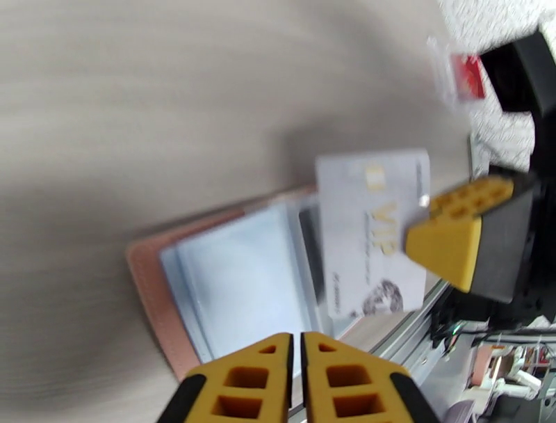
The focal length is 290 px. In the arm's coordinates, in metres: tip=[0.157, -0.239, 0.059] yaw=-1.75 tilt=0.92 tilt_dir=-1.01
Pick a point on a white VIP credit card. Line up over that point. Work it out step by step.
White VIP credit card: pixel (372, 233)
Going straight down, the gripper lands at: (217, 315)
Gap right in the image ≈ 0.057 m
Gap up in the image ≈ 0.039 m
Image right, in the arm's axes = (cos(yaw), sin(yaw)) = (cos(-1.75), sin(-1.75)) = (-0.178, -0.984)
Image up, in the arm's axes = (-sin(yaw), cos(yaw)) = (0.984, -0.178)
Move = gap right × image right + gap up × image up = 0.057 × (-0.178, -0.984) + 0.039 × (0.984, -0.178) = (0.028, -0.063) m
Goal = tip + move = (0.157, -0.239) + (0.028, -0.063) = (0.185, -0.302) m
Distance to move = √(0.028² + (-0.063)²) = 0.069 m
Lined up before the move (within 0.02 m)? 0.069 ≥ 0.02, so no
